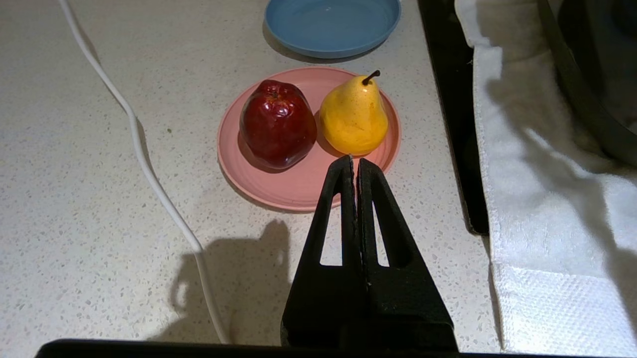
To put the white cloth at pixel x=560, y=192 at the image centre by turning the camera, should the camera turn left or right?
right
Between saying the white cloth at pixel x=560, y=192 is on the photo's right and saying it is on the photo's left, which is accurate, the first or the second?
the first
